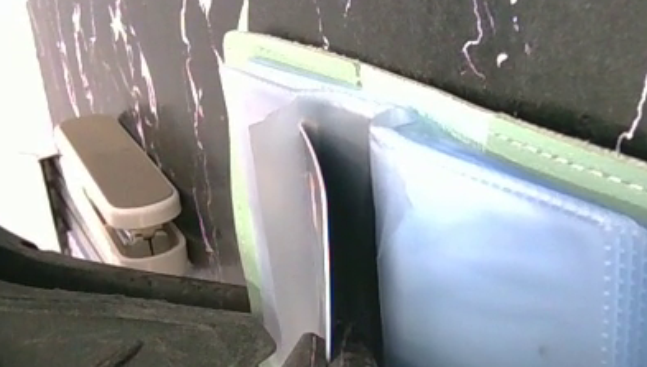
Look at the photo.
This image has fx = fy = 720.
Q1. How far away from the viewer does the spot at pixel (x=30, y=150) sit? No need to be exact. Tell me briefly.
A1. The spot at pixel (x=30, y=150) appears at a camera distance of 24 in.

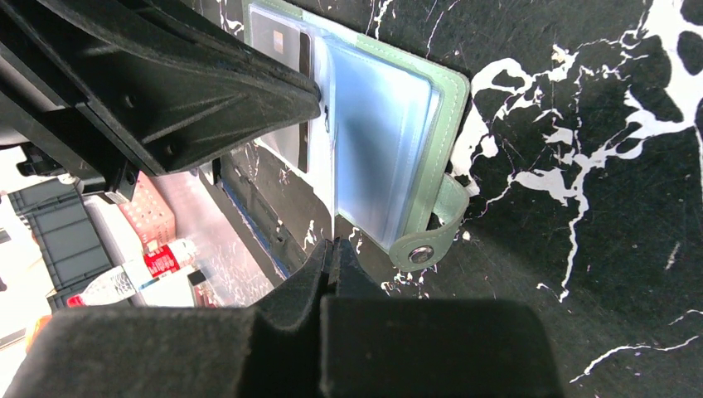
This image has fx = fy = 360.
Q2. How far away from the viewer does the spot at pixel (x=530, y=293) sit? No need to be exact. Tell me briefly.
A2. The spot at pixel (x=530, y=293) appears at a camera distance of 6 in.

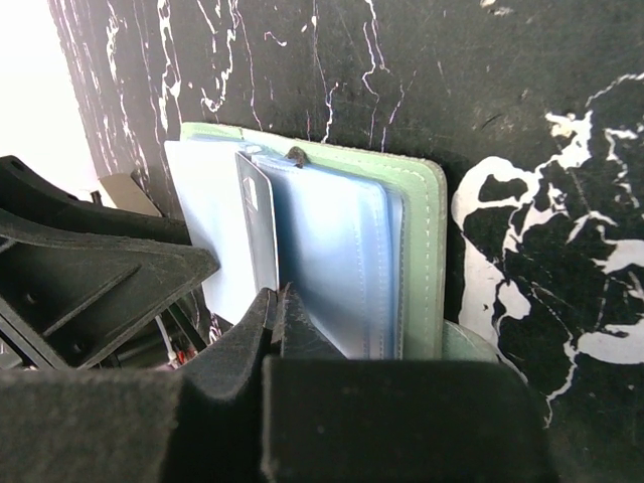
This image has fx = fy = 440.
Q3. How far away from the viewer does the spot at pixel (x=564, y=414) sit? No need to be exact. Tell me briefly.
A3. The spot at pixel (x=564, y=414) appears at a camera distance of 4 in.

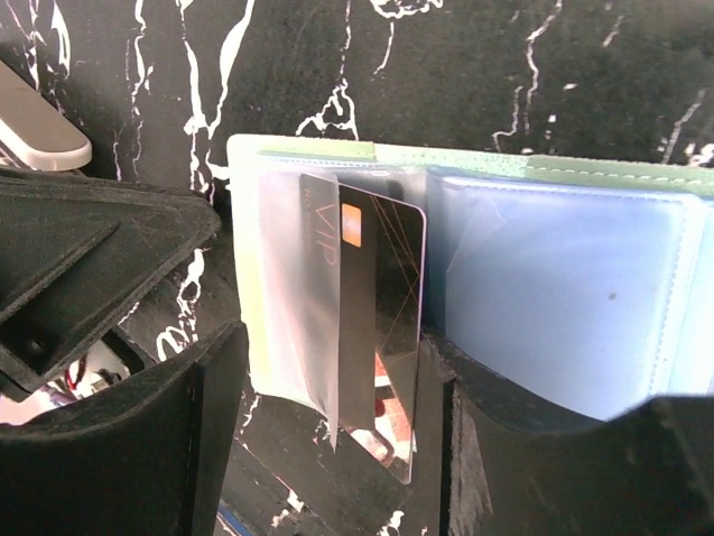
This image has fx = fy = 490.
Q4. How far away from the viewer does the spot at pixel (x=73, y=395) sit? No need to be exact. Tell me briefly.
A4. The spot at pixel (x=73, y=395) appears at a camera distance of 14 in.

